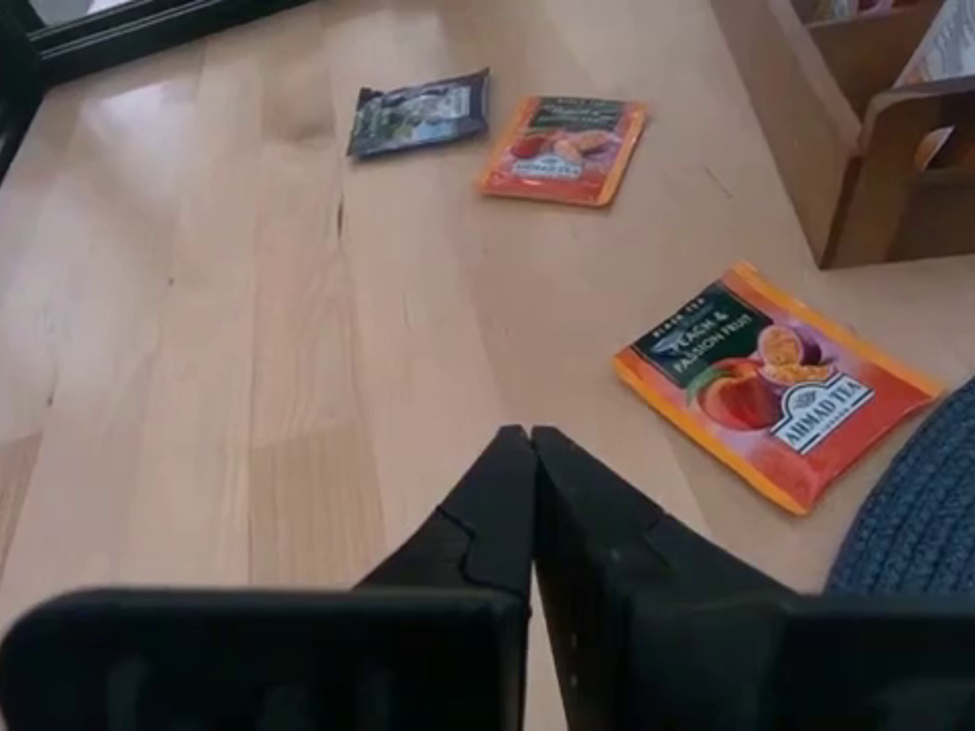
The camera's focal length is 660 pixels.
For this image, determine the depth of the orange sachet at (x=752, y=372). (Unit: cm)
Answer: 21.0 cm
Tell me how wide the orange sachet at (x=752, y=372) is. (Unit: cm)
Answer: 7.4 cm
